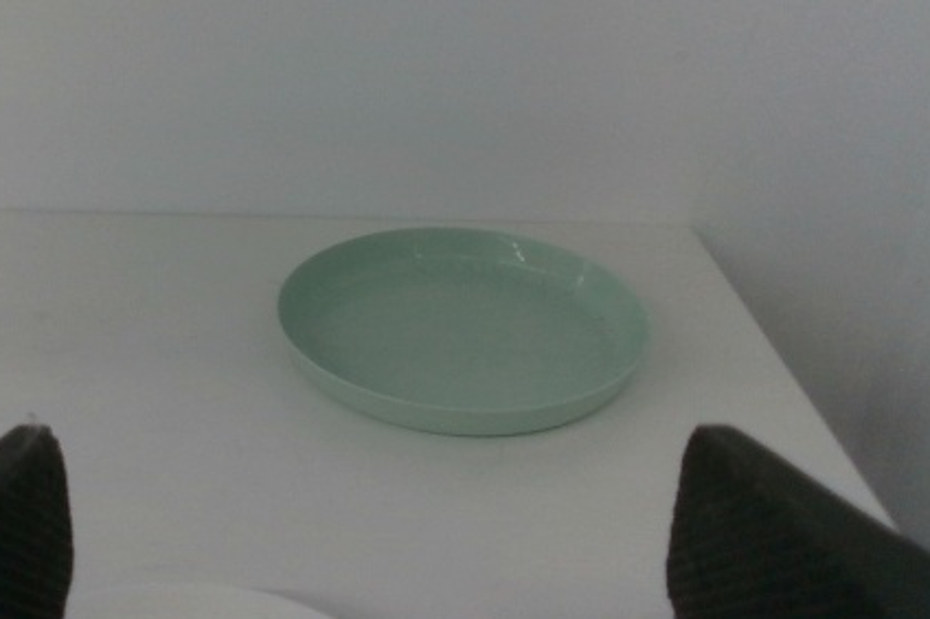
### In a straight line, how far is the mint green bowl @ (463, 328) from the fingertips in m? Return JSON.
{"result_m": 0.400}

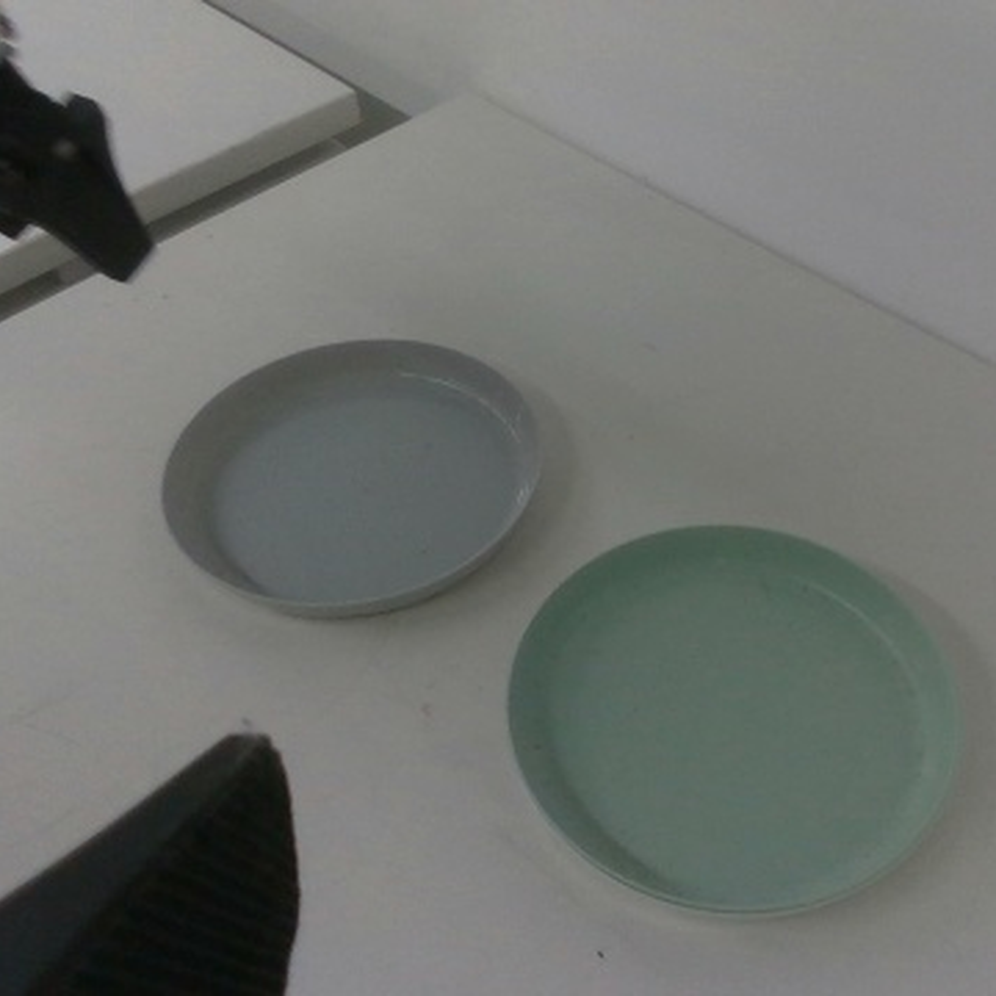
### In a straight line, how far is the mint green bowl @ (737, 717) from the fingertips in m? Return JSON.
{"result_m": 0.426}

